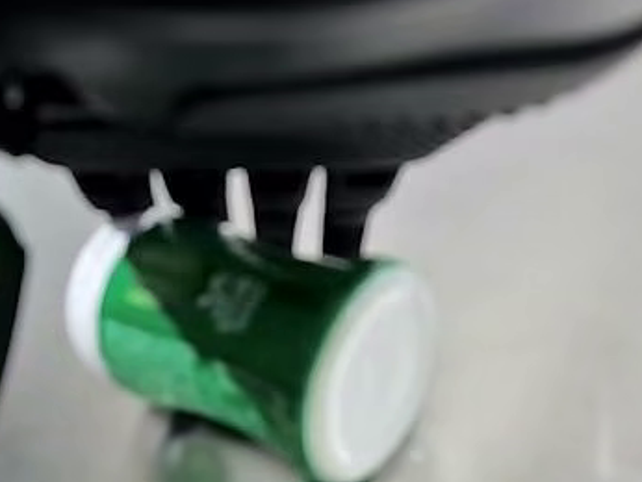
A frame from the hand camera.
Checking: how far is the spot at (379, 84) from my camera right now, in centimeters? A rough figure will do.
Maybe 6 cm.
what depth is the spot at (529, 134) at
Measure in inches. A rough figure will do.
11 in, roughly.
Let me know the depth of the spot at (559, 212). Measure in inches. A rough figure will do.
The camera is 8 in from the spot at (559, 212).
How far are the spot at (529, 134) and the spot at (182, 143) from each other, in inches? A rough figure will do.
My estimate is 9 in.
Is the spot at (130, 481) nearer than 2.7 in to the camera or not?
nope
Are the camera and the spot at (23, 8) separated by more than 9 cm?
nope
